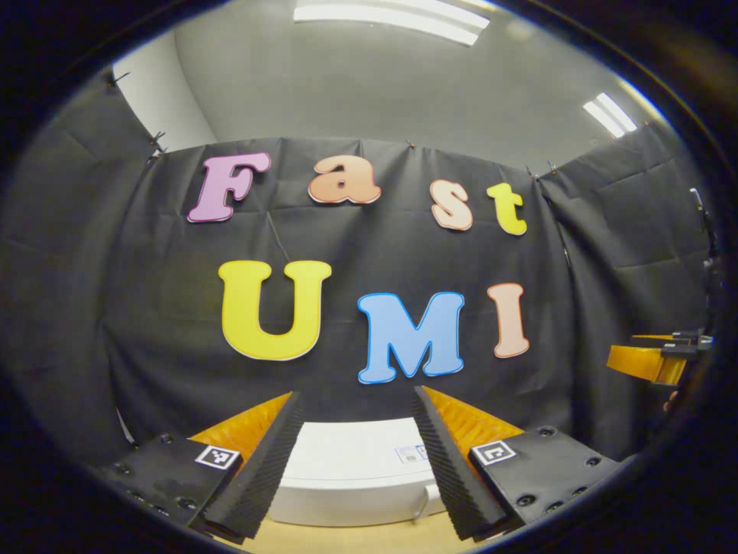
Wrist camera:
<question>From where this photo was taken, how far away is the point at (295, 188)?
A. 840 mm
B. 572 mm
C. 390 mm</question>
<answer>A. 840 mm</answer>
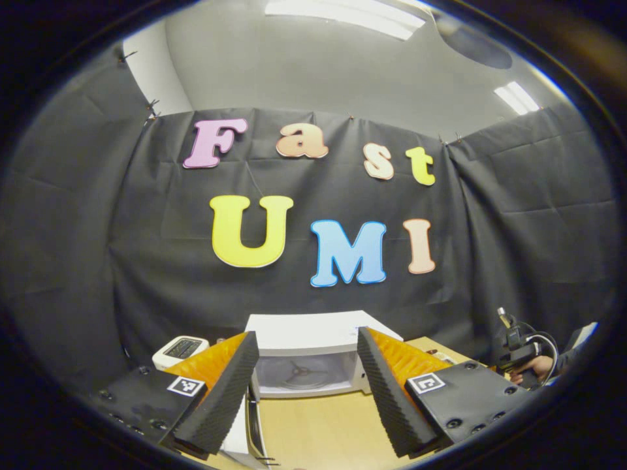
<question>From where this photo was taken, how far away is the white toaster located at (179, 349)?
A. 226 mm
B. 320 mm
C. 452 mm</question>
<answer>C. 452 mm</answer>
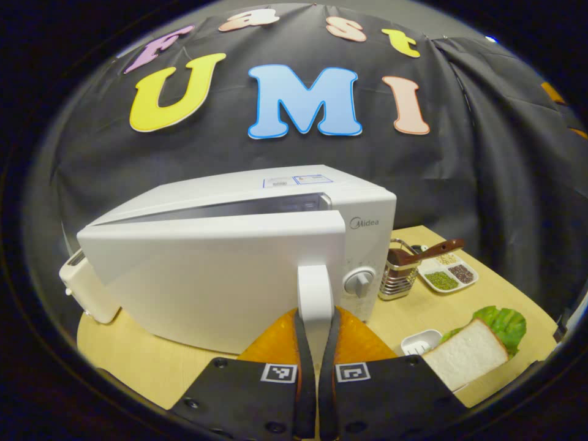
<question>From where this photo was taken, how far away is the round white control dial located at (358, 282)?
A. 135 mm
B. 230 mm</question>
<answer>B. 230 mm</answer>
